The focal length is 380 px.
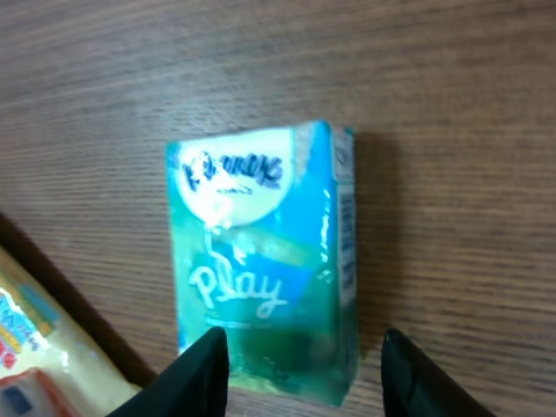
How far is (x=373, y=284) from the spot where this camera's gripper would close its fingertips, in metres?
0.033

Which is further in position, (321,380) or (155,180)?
(155,180)

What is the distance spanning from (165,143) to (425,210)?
0.098m

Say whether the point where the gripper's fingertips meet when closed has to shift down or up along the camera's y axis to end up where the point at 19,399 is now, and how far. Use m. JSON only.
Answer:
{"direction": "down", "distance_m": 0.034}

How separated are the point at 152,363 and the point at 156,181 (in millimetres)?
74

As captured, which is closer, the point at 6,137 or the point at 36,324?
the point at 36,324

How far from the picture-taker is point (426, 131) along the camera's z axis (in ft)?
0.346

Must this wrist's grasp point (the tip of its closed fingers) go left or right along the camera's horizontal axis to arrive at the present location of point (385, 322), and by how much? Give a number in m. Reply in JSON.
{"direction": "right", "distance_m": 0.027}

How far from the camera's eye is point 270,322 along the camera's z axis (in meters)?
0.091

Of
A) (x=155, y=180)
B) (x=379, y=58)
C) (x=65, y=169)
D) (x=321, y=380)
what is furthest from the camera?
(x=65, y=169)

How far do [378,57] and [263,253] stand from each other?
68 mm

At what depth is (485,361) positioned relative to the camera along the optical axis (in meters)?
0.102

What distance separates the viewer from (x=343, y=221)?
0.089 m

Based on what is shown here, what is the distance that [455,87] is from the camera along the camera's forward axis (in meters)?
0.101

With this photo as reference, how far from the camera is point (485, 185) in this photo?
10.0cm

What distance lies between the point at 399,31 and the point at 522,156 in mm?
50

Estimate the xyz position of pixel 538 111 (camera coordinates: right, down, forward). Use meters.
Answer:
(0.068, -0.025, 0.093)

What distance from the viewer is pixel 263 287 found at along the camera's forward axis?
9.0cm

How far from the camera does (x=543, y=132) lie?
0.093m

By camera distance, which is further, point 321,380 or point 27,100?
point 27,100

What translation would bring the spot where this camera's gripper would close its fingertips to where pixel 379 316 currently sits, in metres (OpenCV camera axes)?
(0.025, -0.001, 0.020)

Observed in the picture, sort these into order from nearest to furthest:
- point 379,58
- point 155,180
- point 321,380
point 321,380 < point 379,58 < point 155,180

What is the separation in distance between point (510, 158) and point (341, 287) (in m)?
0.058

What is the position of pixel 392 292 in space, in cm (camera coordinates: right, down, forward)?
(3.5, 2.6, 11.3)

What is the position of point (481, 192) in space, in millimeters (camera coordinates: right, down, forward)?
(56, -4, 100)

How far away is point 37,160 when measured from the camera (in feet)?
0.591

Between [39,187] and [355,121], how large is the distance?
0.150 m
